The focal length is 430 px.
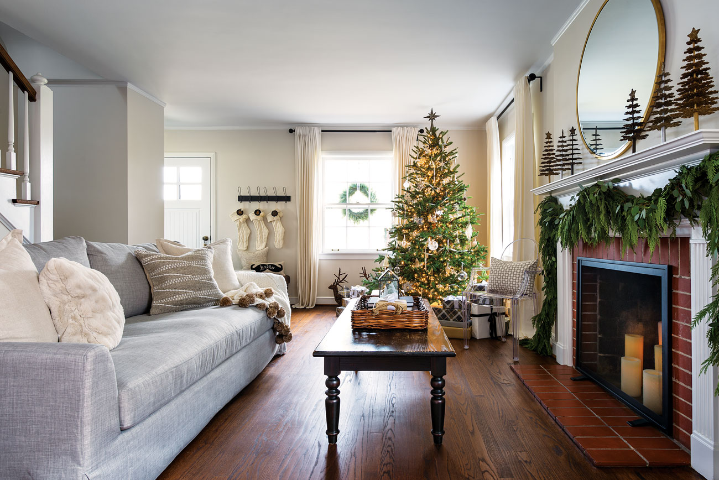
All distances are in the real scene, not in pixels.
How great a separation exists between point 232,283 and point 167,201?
12.4 ft

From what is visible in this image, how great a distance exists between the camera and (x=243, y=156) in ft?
20.8

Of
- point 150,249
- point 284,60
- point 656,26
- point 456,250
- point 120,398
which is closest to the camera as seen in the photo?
point 120,398

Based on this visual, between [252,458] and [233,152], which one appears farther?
[233,152]

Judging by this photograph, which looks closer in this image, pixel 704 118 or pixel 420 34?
pixel 704 118

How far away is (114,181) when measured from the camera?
15.0ft

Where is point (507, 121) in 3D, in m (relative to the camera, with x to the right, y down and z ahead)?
(1.78, -1.42, 5.19)

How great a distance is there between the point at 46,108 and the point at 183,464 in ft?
9.35

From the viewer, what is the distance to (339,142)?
6.31m

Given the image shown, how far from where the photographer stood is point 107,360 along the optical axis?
1.41 meters

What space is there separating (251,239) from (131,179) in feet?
6.49

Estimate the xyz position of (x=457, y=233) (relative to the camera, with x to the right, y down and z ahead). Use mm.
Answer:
(1112, -72, 4895)

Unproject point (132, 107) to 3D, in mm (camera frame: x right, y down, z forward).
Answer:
(-2451, -1430, 4664)

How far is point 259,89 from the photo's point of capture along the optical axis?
15.5ft

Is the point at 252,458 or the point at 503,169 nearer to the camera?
the point at 252,458

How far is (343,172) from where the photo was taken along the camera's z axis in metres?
6.41

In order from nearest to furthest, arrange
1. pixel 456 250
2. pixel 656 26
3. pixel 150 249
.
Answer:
pixel 656 26 → pixel 150 249 → pixel 456 250

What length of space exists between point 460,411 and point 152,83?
4367mm

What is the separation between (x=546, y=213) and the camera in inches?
131

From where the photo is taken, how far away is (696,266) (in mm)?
1768

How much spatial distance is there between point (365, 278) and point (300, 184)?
1.64 meters

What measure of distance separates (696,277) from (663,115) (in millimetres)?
781

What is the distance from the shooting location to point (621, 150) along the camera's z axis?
8.17 feet
